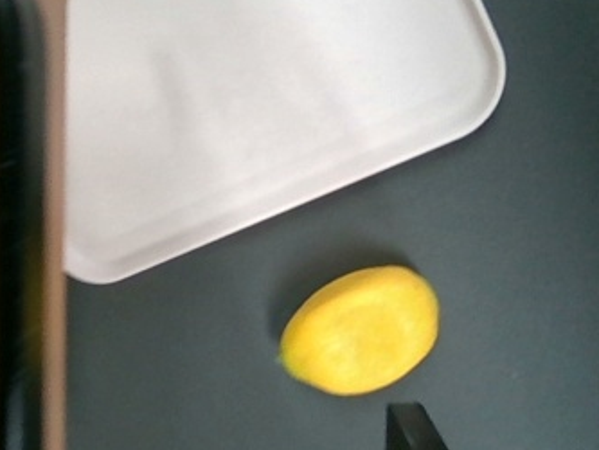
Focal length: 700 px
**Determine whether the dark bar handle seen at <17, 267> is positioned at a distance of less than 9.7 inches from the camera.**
yep

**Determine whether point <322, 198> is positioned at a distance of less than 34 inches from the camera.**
yep

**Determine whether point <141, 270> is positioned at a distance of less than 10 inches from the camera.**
nope

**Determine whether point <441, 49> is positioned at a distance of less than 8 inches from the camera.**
nope

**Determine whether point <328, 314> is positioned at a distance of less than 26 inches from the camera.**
yep

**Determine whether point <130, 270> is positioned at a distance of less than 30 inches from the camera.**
yep

